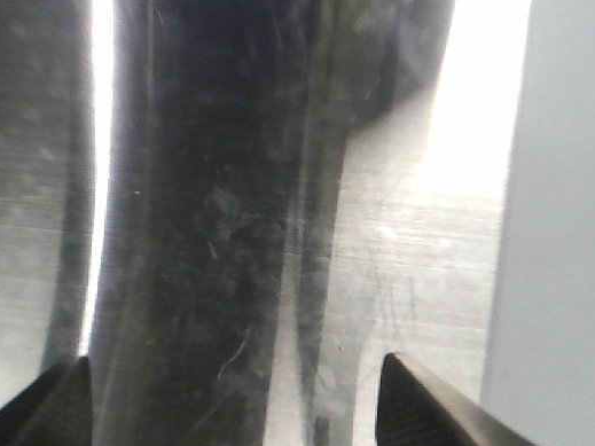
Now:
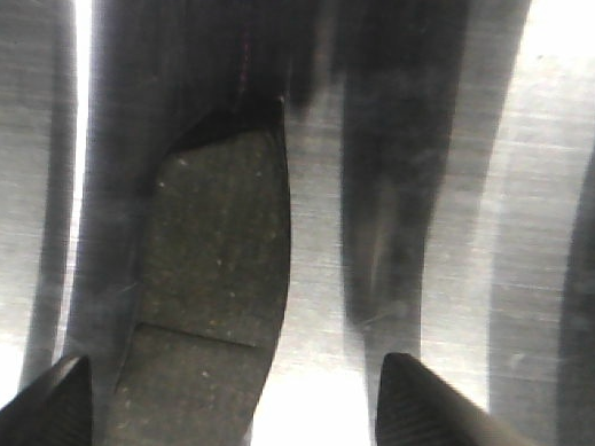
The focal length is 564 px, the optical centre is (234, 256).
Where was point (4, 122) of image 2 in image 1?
out of view
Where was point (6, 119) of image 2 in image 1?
out of view
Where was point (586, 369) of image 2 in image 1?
[178, 157]
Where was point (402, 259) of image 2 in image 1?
[40, 74]
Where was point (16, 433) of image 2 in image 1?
on the gripper
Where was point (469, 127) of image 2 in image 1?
out of view
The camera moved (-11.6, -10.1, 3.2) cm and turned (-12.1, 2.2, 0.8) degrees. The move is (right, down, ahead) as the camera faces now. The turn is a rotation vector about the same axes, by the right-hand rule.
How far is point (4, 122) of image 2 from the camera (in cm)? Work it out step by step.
Same point in image 1: out of view, so can't triangulate
Depth by eye ≈ 13.8 cm
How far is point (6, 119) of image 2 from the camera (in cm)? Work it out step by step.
Same point in image 1: out of view, so can't triangulate
Depth by eye ≈ 13.8 cm
